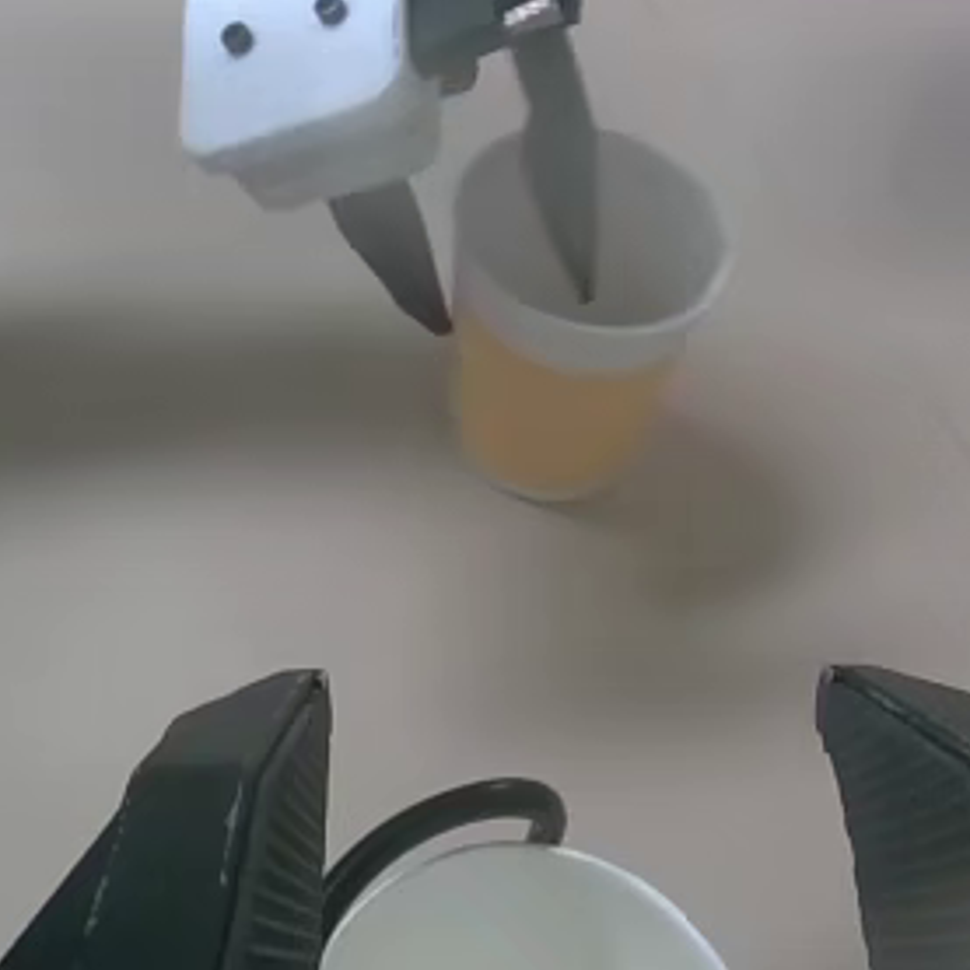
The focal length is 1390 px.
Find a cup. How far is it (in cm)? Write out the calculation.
Pixel: (558, 372)
Edges: (456, 316), (702, 316)
Apparent span = 702 - 456 = 246 px
Physical span ≈ 6.2 cm
Depth = focal length * physical span / apparent span = 1390 * 6.2 / 246 = 35.0 cm
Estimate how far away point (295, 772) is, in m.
0.08
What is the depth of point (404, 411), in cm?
41.7
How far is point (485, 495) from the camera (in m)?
0.41
